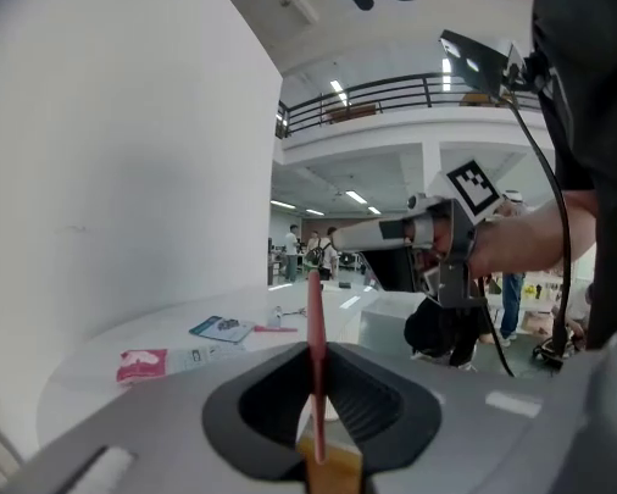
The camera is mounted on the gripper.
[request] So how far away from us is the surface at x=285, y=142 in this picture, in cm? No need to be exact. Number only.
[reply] 296
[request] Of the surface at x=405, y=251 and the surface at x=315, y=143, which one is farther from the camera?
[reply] surface at x=315, y=143
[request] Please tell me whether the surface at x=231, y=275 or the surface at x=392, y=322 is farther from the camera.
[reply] surface at x=392, y=322
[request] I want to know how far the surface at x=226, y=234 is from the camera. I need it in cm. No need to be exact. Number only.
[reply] 74
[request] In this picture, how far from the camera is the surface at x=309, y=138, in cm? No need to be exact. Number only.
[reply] 273
